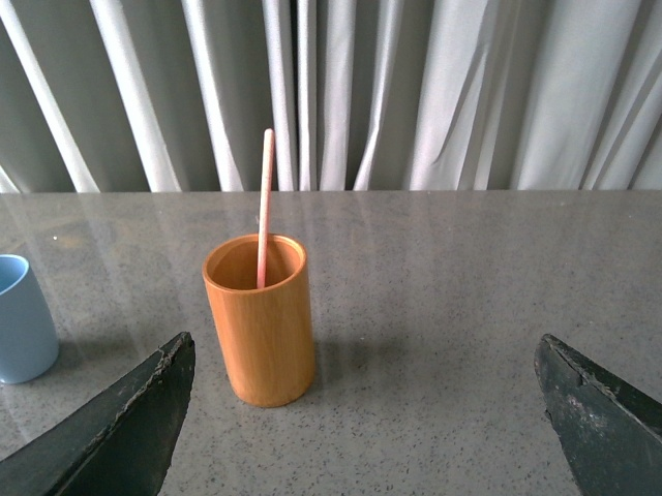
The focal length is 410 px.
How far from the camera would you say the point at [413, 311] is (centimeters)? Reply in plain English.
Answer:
The point at [413, 311] is at a depth of 45.6 cm.
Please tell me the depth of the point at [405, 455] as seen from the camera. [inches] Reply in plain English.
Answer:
The distance from the camera to the point at [405, 455] is 12.5 in.
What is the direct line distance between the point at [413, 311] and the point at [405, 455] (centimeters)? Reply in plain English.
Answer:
The 3D distance between the point at [413, 311] and the point at [405, 455] comes to 16.9 cm.
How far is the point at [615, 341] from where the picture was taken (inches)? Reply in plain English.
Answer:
Relative to the camera, the point at [615, 341] sits at a depth of 16.2 in.
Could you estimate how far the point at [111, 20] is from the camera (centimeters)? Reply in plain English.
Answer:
The range from the camera to the point at [111, 20] is 56.5 cm.
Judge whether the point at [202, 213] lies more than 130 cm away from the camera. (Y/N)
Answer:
N
